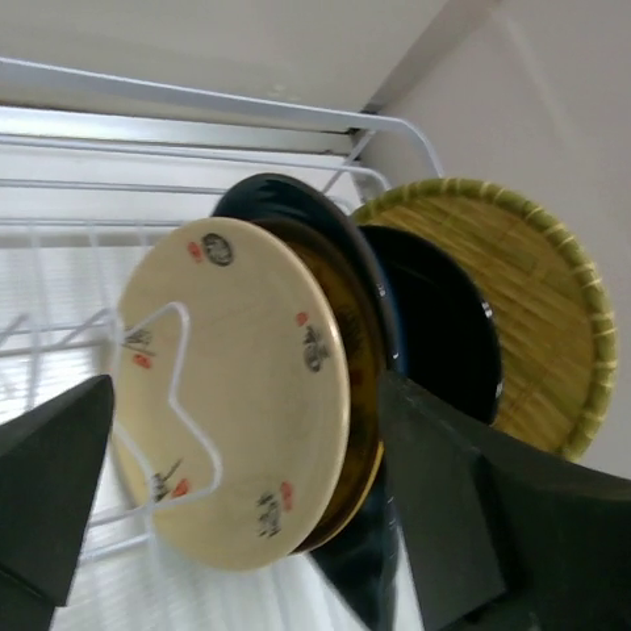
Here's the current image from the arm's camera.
I need the glossy black plate at 438,329 at the woven yellow plate at 537,296. Do I move it left or right in the picture? right
Suppose the gripper extends 4 centimetres forward. Do the fingertips end up beyond the point level with the woven yellow plate at 537,296? (yes/no) no
